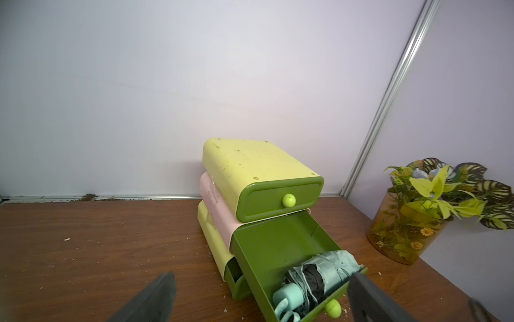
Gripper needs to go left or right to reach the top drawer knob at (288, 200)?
Right.
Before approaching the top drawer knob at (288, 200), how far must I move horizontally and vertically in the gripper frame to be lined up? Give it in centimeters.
5 cm to the right and 9 cm down.
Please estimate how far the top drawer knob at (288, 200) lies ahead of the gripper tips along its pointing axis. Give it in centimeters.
20 cm.
